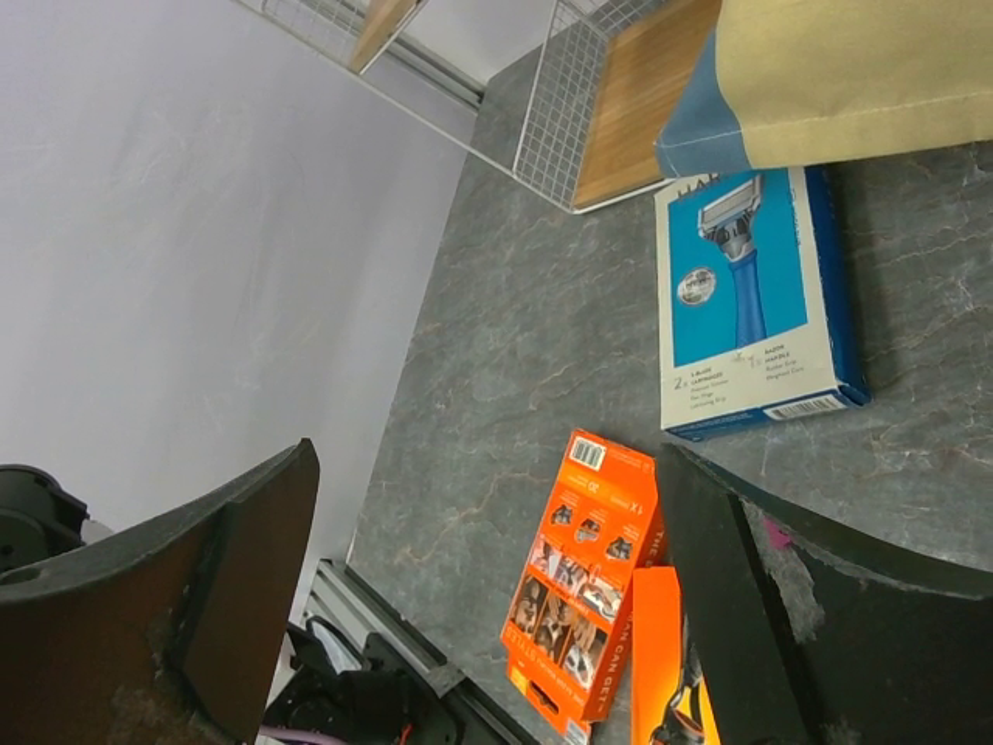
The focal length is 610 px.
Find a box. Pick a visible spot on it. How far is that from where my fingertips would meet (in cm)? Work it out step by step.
Where the fingertips would meet: pixel (485, 458), depth: about 14.9 cm
Box: pixel (756, 337), depth: about 35.3 cm
Ahead = object depth - fingertip depth = 35.3 - 14.9 = 20.4 cm
Right of the fingertips: about 15.5 cm
Down from the fingertips: about -4.2 cm
Straight-line distance = sqrt(ahead^2 + right^2 + down^2) = sqrt(20.4^2 + 15.5^2 + (-4.2)^2) = 26.0 cm
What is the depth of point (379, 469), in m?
0.785
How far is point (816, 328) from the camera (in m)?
0.323
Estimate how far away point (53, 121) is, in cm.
65.8
